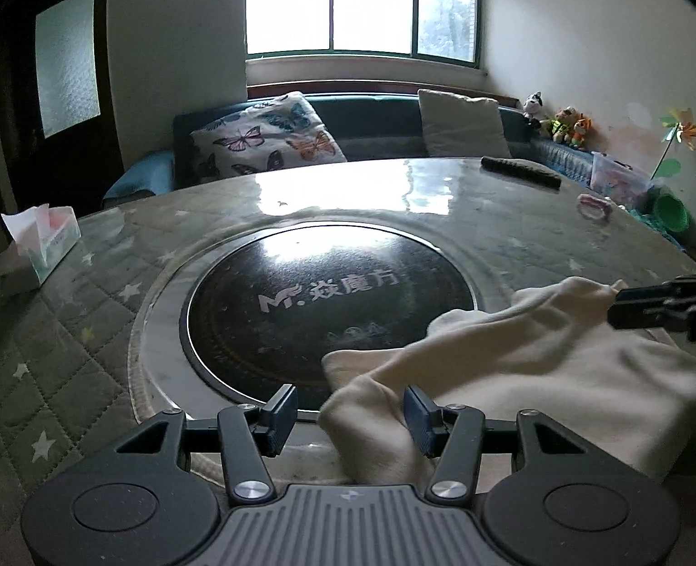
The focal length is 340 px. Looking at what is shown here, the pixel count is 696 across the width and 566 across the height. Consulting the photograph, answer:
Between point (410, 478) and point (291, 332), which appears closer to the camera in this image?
point (410, 478)

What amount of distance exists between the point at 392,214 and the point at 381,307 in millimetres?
169

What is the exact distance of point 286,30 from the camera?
2.037m

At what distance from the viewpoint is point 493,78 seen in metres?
2.436

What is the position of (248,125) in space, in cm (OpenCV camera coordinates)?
(-46.4, -74.2, 141.8)

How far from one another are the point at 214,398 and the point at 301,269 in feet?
0.470

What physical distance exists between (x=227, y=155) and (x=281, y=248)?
123.7cm

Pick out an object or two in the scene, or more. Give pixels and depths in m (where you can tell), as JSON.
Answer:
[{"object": "dark round hotplate inset", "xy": [303, 309], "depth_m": 0.252}, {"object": "pink hair tie", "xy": [594, 207]}, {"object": "black remote control", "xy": [522, 173], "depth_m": 0.569}, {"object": "tissue box", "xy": [43, 237]}, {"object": "cream fleece garment", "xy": [531, 355], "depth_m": 0.180}]

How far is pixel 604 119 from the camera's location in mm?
1537

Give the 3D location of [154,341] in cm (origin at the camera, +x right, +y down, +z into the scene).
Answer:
(-14.5, 4.1, 22.0)

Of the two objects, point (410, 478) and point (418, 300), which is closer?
point (410, 478)

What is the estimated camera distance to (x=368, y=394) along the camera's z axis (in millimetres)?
155

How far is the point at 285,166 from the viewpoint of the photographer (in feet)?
4.615

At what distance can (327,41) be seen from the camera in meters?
2.174

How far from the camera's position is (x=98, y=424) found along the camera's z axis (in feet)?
0.502

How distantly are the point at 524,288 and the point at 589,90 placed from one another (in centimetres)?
238.9

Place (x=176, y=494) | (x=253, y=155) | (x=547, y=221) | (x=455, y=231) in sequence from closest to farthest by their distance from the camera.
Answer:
(x=176, y=494) < (x=455, y=231) < (x=547, y=221) < (x=253, y=155)

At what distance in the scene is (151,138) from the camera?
5.131 ft
